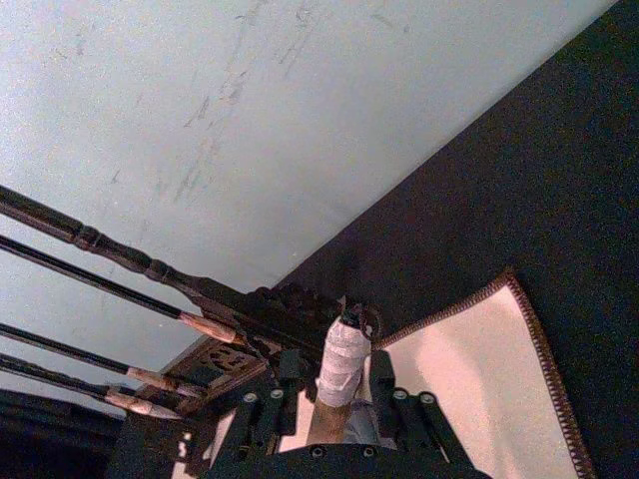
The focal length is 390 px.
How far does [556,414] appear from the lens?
0.561 ft

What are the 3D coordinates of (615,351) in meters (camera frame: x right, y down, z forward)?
(0.127, 0.048, 0.166)

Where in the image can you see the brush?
(341,362)

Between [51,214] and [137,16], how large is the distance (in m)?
0.164

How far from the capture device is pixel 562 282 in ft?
0.650

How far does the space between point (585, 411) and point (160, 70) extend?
1.132 feet

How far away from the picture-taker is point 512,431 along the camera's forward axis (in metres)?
0.183

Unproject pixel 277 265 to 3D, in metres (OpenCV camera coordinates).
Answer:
(-0.050, 0.032, 0.487)

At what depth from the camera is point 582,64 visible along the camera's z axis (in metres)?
0.249

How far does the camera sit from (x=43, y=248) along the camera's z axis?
0.488 metres

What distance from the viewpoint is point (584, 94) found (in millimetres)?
238

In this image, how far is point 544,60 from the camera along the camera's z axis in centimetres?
28.4

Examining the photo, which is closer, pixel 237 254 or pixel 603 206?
pixel 603 206

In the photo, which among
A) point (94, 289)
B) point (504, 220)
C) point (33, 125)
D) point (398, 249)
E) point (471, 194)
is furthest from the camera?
point (94, 289)

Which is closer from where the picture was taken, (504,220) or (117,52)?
(504,220)

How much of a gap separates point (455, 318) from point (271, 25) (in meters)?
0.236

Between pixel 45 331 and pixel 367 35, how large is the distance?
27.61 inches

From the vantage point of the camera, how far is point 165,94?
0.322 m
